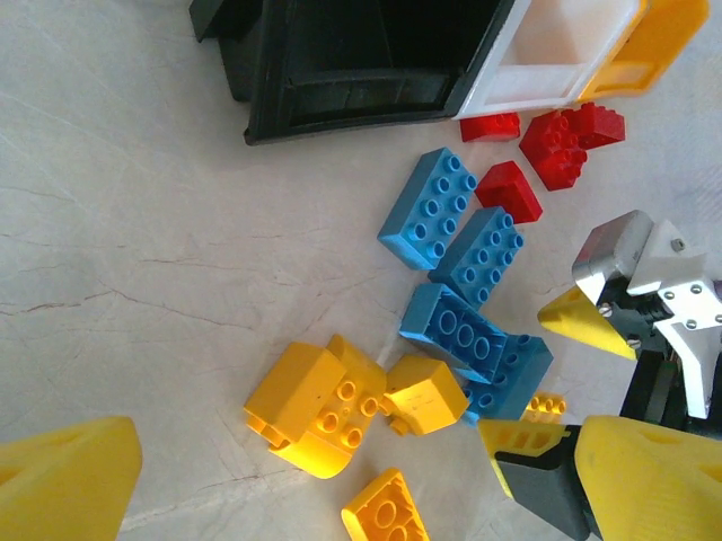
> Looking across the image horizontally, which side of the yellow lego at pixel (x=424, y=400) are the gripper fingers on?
left
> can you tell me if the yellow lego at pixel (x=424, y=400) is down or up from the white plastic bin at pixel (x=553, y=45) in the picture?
down
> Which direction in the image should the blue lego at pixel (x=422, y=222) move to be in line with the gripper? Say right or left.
left
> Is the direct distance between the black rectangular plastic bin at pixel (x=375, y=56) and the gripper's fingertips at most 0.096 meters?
nope
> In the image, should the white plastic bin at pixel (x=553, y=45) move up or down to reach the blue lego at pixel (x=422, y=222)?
down
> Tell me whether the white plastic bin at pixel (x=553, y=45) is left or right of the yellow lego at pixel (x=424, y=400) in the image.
right
